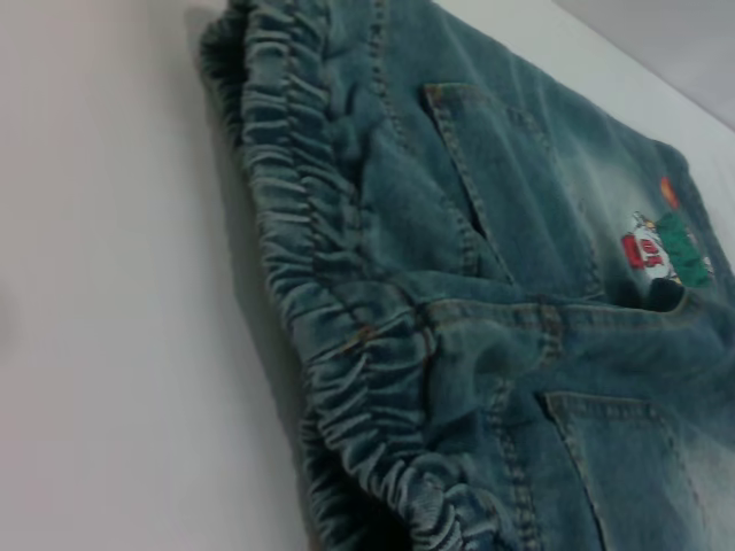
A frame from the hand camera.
The point at (250, 39) sits 235 mm from the camera.
The point at (252, 223) sits 241 mm from the camera.
The point at (311, 86) sits 254 mm from the camera.
The point at (439, 238) sits 273 mm from the camera.
